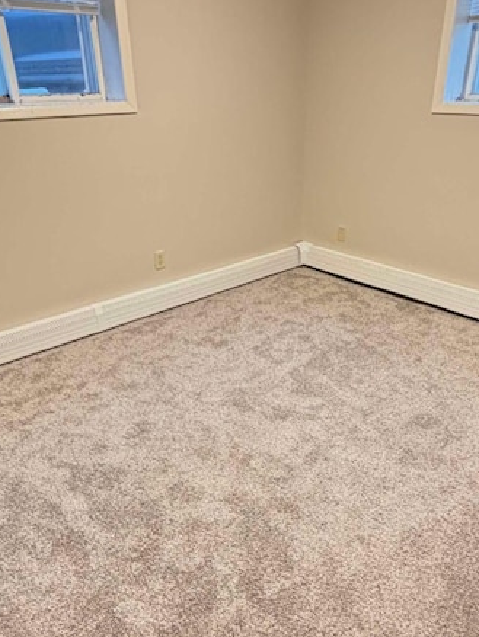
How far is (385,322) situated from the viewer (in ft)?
10.7

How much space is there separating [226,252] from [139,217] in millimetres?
756

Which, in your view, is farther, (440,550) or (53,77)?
(53,77)

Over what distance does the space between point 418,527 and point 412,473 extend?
0.92 feet

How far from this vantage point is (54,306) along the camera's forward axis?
304 centimetres

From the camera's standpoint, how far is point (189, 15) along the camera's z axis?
312 cm

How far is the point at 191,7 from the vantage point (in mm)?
3109

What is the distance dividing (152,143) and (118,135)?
0.22m

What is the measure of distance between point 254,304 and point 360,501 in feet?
6.16

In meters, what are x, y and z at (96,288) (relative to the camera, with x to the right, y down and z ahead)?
(-0.86, -0.17, 3.19)

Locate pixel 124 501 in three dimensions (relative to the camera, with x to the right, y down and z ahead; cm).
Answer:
(-42, 68, 190)

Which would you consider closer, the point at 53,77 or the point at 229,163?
the point at 53,77

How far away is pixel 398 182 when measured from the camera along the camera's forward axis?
3461 millimetres

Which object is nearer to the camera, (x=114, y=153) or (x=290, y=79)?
(x=114, y=153)

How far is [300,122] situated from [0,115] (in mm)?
2128

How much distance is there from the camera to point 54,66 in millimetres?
2840

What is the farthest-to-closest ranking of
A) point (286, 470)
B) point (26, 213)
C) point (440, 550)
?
1. point (26, 213)
2. point (286, 470)
3. point (440, 550)

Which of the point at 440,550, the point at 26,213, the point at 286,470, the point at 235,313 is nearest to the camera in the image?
the point at 440,550

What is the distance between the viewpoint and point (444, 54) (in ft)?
9.90

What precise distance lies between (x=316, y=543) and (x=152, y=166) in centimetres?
239

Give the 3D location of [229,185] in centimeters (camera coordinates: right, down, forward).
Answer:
(-6, -91, 363)

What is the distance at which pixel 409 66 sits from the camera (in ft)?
10.5

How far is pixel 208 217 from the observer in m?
3.58
